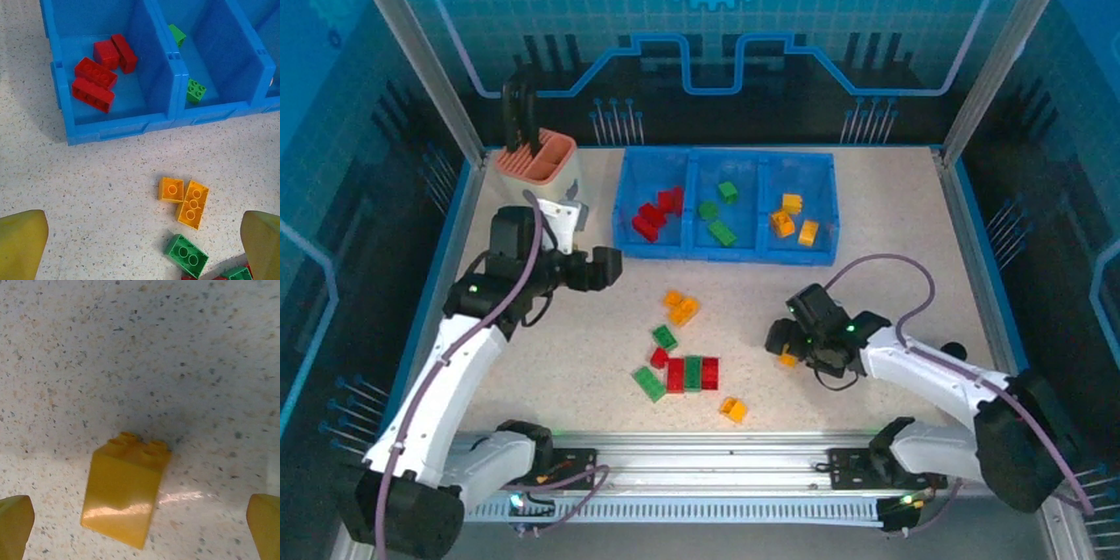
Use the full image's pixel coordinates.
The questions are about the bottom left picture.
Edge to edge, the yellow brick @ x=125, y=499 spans 1.2 inches.
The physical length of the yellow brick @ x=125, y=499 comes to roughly 2.0 inches.
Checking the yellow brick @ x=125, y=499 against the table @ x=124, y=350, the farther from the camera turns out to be the table.
